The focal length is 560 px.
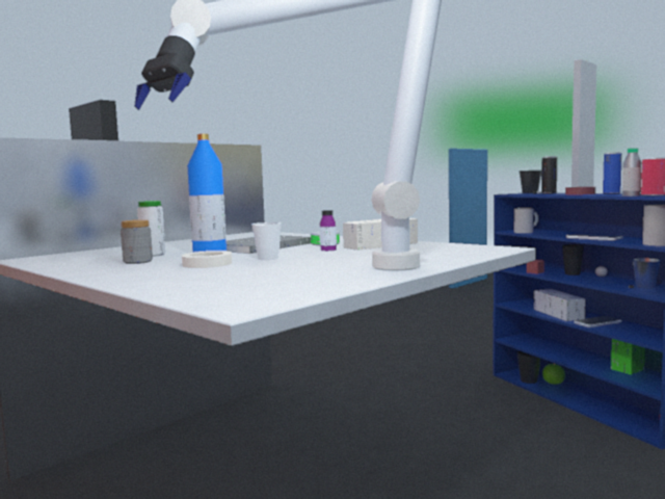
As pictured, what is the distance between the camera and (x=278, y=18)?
1.10 metres

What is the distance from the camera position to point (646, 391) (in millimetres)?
1640

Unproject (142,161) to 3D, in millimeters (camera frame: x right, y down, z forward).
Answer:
(-595, -276, 1758)

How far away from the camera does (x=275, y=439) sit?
1.74m

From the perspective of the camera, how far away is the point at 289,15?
1.10m

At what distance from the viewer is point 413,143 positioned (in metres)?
1.11

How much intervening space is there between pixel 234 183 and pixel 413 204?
104.8cm

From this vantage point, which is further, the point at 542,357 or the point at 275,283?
the point at 542,357

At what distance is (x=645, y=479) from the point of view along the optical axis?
1.45m

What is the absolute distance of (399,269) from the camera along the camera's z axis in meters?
1.11

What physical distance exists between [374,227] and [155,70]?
687mm

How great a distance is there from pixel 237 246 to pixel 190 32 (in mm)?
580

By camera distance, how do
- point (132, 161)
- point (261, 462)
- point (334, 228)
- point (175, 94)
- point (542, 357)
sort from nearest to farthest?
point (175, 94) < point (334, 228) < point (261, 462) < point (132, 161) < point (542, 357)

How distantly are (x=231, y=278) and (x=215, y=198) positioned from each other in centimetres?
39.6

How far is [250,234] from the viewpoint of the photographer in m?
2.00

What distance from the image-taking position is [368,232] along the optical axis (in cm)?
147.3

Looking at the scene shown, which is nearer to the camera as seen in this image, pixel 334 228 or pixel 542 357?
pixel 334 228

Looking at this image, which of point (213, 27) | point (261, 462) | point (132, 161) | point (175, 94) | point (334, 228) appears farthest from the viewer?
point (132, 161)

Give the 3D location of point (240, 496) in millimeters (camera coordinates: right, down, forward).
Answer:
(-235, 630, 1430)

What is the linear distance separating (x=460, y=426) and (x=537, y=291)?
59.7 centimetres

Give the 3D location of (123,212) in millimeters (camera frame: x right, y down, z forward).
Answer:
(-644, -113, 1722)

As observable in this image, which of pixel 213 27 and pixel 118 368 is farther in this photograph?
pixel 118 368

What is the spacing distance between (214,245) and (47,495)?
0.79 meters
